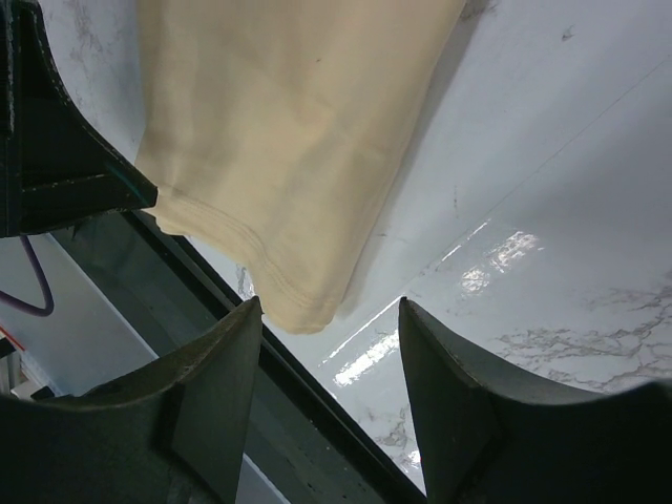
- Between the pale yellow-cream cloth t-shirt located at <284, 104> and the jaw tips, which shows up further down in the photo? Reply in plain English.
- In the photo, the jaw tips appear further down.
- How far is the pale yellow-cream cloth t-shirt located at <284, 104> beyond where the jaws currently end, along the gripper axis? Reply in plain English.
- Around 10.0cm forward.
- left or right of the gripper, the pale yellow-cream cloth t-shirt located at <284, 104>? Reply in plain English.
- Going by the photo, left.
